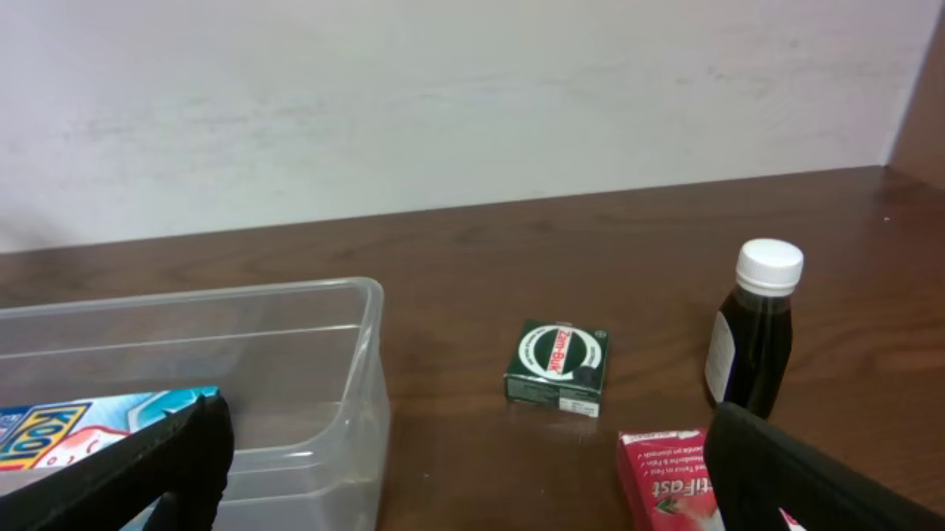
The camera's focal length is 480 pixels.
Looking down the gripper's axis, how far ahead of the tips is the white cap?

15.3 centimetres

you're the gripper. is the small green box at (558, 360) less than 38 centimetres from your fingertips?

Yes

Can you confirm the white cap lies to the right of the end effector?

Yes

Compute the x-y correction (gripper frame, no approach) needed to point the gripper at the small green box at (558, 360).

5.9 centimetres right and 12.1 centimetres down

